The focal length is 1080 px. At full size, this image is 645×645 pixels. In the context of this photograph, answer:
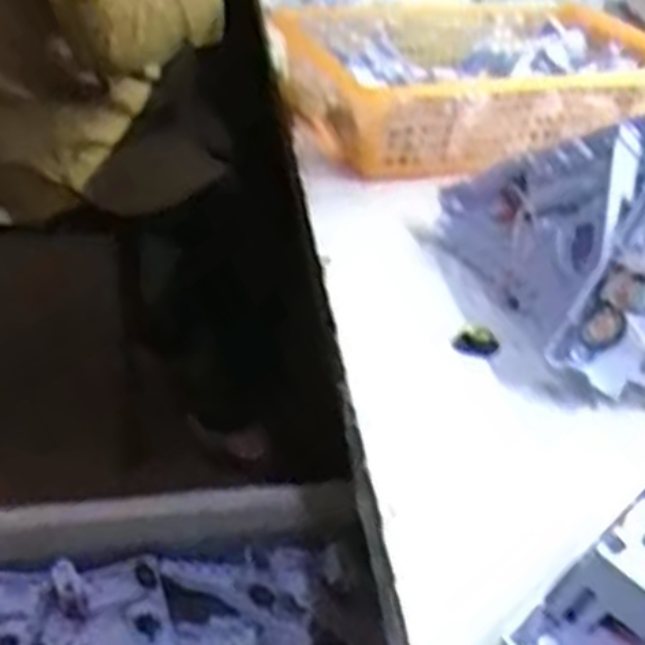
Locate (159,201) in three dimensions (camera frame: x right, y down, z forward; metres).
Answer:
(-0.240, -0.177, 1.584)

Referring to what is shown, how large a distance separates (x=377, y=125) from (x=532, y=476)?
0.365 meters

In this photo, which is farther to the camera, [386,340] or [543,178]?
[543,178]

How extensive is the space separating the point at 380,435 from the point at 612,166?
24.5 cm

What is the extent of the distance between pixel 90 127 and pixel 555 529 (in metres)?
1.060

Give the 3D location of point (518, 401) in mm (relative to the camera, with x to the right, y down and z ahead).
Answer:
(109, 44, 608)

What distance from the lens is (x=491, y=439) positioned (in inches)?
22.70

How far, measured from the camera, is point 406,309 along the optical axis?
68.0cm

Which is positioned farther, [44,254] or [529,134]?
[44,254]

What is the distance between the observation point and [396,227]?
0.773 m

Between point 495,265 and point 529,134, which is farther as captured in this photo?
point 529,134

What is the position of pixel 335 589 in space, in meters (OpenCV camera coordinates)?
(0.012, 0.240, 0.969)

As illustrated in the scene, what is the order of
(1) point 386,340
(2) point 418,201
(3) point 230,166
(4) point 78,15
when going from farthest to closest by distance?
1. (3) point 230,166
2. (4) point 78,15
3. (2) point 418,201
4. (1) point 386,340

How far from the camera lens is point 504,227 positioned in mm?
724

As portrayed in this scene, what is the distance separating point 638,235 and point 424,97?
25.7 cm

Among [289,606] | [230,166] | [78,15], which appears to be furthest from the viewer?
[230,166]

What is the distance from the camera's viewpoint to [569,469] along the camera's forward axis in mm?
564

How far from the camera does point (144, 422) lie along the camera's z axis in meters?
1.791

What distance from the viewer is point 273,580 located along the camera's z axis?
0.982 m

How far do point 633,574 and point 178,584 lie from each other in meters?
0.636

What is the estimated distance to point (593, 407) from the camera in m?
0.602

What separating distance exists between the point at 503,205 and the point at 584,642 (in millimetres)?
372

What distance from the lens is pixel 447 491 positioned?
21.07 inches
